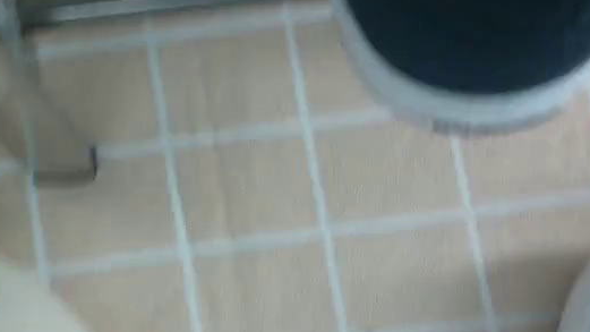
[request] Point <400, 265> is how far from the camera, in cm?
[reply] approx. 33.3 centimeters
[request] Tell me: point <467, 132> or point <409, 286>, which is nearer the camera?
[reply] point <467, 132>
[request] What depth would a depth sensor at the camera report for point <103, 48>, in cm?
[reply] approx. 34.4 centimeters
[request] Where along the depth axis is point <583, 244>, counting from the camera, in cm?
[reply] approx. 33.8 centimeters
[request] how far away is point <73, 41> from the camera in this shot
[cm]
[reply] approx. 34.4 centimeters
[request] Depth estimate for point <373, 286>, please. [cm]
[reply] approx. 33.1 centimeters
[request] How far is point <409, 286> located from point <103, 48>, in cm?
[reply] approx. 12.8 centimeters
